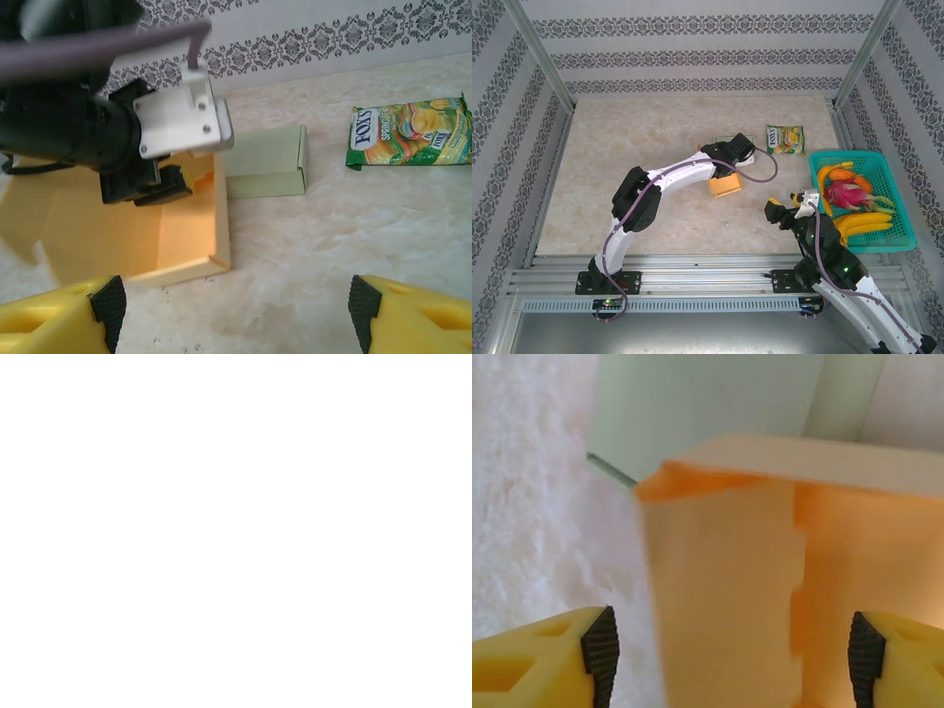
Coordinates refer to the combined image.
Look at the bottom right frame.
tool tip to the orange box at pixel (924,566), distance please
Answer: 3.4 in.
